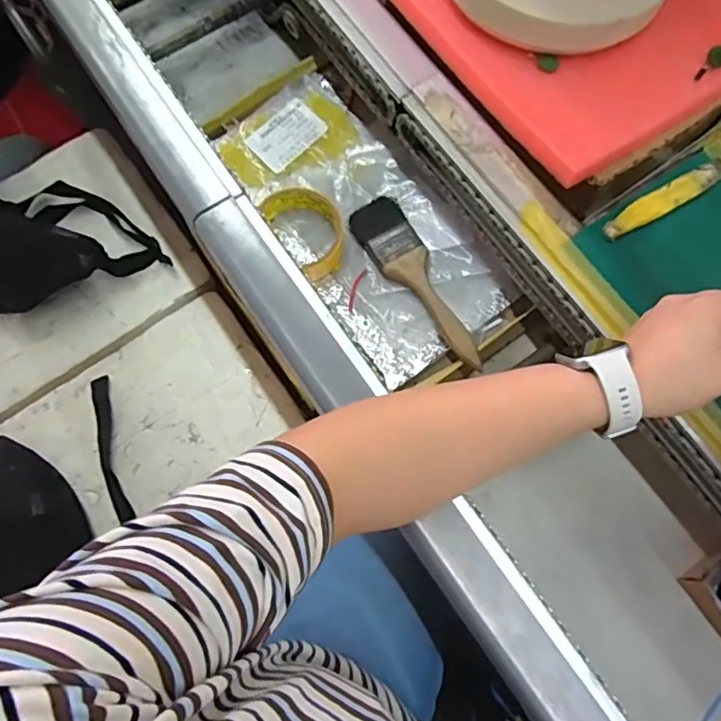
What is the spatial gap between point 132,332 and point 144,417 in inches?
4.39

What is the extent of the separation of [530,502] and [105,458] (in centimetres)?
45.9

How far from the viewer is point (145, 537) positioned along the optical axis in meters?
0.283

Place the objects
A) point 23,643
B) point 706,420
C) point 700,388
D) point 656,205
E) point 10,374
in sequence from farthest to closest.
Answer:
point 10,374 > point 656,205 > point 706,420 > point 700,388 > point 23,643

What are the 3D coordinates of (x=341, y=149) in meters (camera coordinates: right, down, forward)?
(-0.020, -0.215, 0.592)

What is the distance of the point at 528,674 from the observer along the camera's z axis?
36.7 cm

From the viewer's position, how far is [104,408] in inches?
25.73

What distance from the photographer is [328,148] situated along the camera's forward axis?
23.27 inches

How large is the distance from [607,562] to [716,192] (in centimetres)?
32.8

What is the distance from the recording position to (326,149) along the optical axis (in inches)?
23.26

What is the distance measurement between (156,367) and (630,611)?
548mm

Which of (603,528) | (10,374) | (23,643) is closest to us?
(23,643)

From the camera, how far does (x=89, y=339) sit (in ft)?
2.251

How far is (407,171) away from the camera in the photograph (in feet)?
1.863

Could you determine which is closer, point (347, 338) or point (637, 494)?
point (347, 338)

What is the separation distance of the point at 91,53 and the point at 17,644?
1.668 ft

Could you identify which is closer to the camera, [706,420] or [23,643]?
[23,643]

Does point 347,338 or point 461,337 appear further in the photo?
point 461,337

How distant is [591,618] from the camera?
49.5 cm

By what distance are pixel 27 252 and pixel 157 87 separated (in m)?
0.252

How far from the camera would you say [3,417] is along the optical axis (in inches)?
25.85

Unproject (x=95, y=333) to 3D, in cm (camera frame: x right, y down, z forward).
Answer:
(-32.2, -3.1, 68.8)

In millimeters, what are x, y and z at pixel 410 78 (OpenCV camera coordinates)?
(43, -245, 508)
